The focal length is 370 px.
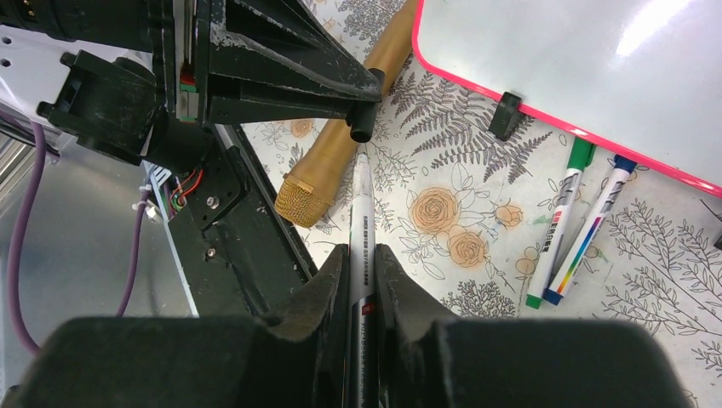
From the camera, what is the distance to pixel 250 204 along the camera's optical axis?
0.387m

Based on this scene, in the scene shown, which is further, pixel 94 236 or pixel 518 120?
pixel 94 236

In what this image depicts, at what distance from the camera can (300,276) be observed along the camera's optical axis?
13.25 inches

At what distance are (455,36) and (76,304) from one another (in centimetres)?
55.1

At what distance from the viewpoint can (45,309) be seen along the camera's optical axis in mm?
503

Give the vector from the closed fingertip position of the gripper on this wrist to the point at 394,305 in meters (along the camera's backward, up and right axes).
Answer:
(0.064, -0.004, 0.008)

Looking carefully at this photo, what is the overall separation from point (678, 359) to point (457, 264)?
0.138 m

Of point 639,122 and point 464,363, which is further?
point 639,122

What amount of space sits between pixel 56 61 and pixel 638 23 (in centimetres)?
41.2

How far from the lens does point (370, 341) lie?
4.16 inches

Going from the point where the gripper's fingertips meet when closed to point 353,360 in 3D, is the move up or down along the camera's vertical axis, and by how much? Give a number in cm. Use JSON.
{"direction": "down", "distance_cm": 2.4}

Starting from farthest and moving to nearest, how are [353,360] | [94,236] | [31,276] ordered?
[31,276]
[94,236]
[353,360]

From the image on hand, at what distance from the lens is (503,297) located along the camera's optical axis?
0.849 ft

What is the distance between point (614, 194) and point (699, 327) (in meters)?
0.088

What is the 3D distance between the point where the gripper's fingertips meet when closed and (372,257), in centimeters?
1.8

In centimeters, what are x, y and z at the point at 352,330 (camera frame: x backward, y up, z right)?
(-10.8, -3.6, -0.3)

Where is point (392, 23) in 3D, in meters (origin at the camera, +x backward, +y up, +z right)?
(-0.337, 0.170, 0.025)

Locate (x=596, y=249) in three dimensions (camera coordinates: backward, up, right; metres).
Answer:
(-0.242, -0.027, 0.154)

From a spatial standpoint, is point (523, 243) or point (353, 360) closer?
point (353, 360)

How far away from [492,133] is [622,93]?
3.68 inches

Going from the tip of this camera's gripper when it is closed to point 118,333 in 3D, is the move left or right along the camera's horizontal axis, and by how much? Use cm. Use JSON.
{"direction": "left", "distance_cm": 2.1}

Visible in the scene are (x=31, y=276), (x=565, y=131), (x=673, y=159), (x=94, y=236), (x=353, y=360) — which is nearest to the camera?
(x=353, y=360)

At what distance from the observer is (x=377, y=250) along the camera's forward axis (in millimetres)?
136

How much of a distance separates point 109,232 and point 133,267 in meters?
0.097

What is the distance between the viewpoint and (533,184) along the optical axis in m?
0.271

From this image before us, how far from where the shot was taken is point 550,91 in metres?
0.246

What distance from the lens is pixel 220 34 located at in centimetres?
13.6
